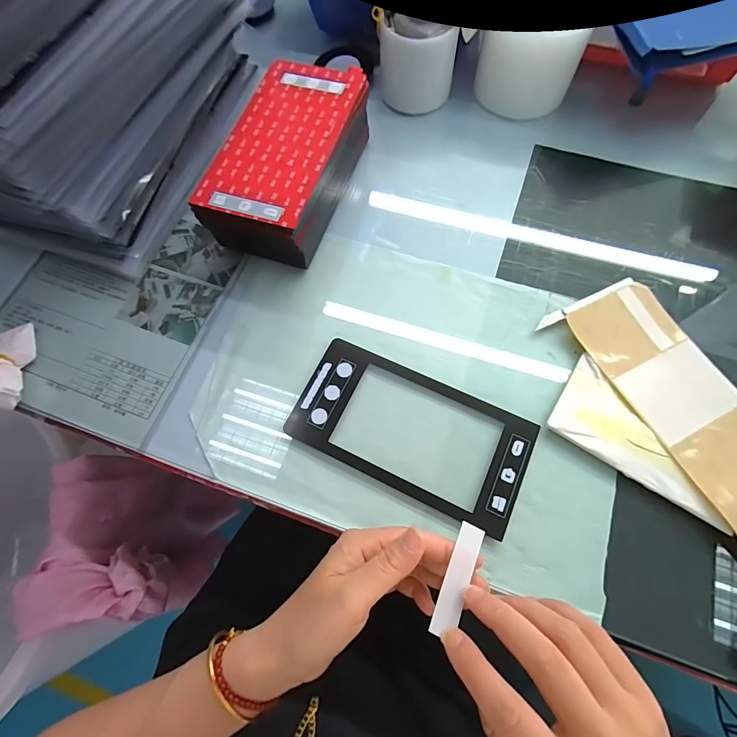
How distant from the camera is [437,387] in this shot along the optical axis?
13.64 inches

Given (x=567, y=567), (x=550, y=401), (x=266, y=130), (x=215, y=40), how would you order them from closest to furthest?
(x=567, y=567) < (x=550, y=401) < (x=266, y=130) < (x=215, y=40)

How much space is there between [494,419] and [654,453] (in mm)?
125

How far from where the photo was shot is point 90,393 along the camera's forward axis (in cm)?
35.2

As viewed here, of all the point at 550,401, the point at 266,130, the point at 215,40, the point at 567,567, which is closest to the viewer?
the point at 567,567

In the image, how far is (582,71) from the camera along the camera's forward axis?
1.483 feet

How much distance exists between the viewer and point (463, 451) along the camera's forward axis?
1.056ft

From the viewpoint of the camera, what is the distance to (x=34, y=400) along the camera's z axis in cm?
35.5

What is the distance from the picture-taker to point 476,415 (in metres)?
0.333

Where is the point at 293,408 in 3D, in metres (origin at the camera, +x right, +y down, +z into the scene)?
(-0.067, 0.035, 0.338)

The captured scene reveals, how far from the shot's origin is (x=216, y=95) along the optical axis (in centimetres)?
45.9

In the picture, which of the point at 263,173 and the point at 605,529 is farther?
the point at 263,173

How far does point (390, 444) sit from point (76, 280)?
37.7cm

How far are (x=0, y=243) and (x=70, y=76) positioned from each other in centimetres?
23.0

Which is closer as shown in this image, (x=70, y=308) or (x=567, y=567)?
(x=567, y=567)

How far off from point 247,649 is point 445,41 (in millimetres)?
577

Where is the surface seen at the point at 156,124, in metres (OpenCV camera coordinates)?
(-0.216, -0.248, 0.386)

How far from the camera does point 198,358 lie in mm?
364

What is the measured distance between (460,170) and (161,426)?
51.5 centimetres

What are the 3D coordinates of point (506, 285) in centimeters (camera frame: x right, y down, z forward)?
(14.0, -8.4, 38.6)

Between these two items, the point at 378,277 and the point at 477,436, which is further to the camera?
the point at 378,277

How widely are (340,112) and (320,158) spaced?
6.4 centimetres

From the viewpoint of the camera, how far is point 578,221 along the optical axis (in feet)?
1.327
